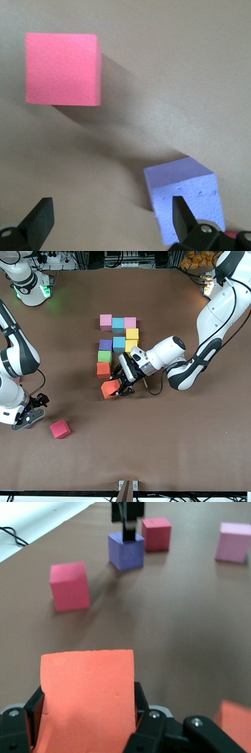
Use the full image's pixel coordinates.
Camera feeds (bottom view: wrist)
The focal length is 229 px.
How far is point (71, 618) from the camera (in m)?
0.386
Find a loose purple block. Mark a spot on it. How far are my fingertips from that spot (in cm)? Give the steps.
Where the fingertips would meet: at (91, 700), depth ~ 16.4 cm
Loose purple block: at (127, 551), depth ~ 46.8 cm
Forward = object depth - fingertip depth = 46.8 - 16.4 = 30.4 cm
Right of the fingertips ~ 5.4 cm
Down from the fingertips ~ -19.1 cm
Distance = sqrt(forward**2 + right**2 + down**2) = sqrt(30.4**2 + 5.4**2 + (-19.1)**2) = 36.3 cm
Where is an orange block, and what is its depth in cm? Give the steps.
Location: (87, 697)
Edge pixels: (44, 701), (134, 701)
Size in pixels = 134 - 44 = 90 px
Real size ~ 5.1 cm
Distance from the camera = focal length * real size / size in pixels = 229 * 5.1 / 90 = 13.0 cm
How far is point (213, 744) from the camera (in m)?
0.092
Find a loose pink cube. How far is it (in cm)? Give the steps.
Location: (234, 542)
Edge pixels: (231, 561), (238, 522)
Size in pixels = sqrt((238 - 231)**2 + (561 - 522)**2) = 40 px
Real size ~ 8.2 cm
Distance from the camera = focal length * real size / size in pixels = 229 * 8.2 / 40 = 46.9 cm
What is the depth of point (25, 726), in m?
0.103
